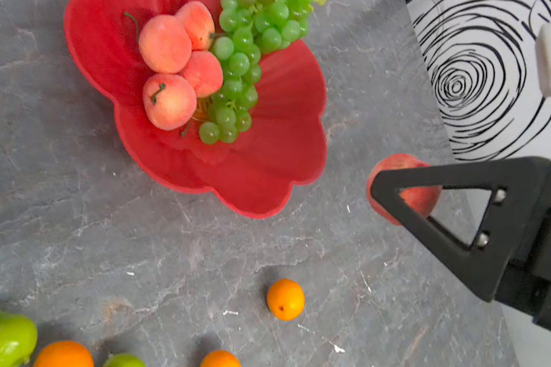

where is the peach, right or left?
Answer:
left
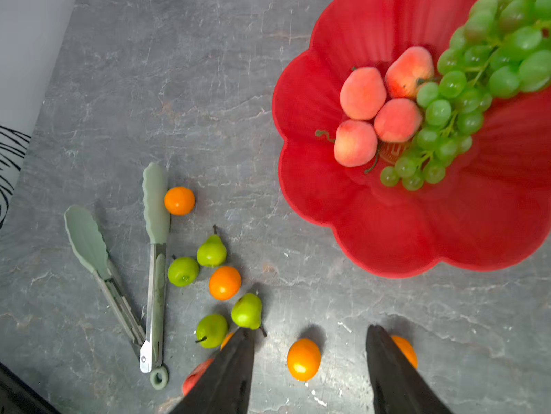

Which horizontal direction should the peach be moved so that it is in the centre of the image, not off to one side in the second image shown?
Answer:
left
